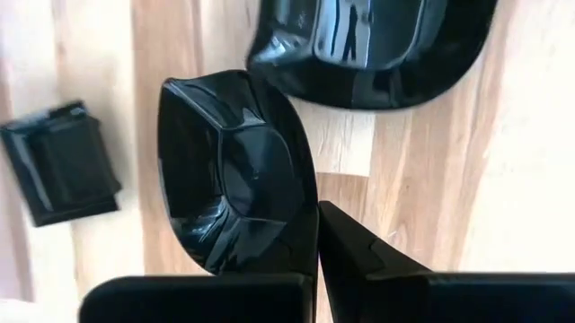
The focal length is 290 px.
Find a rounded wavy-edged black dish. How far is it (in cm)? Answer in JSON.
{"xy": [382, 65], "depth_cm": 13.3}
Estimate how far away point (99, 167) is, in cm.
16.3
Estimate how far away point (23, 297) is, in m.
0.208
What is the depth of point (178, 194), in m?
0.141
